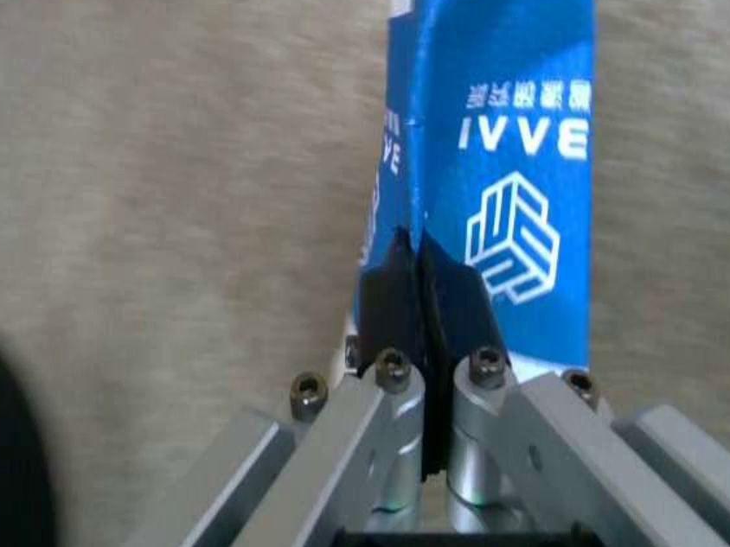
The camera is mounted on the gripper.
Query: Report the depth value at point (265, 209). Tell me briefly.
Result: By my estimate, point (265, 209) is 22.5 cm from the camera.
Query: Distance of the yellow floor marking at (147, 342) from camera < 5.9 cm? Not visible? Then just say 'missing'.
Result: missing
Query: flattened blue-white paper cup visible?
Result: Yes
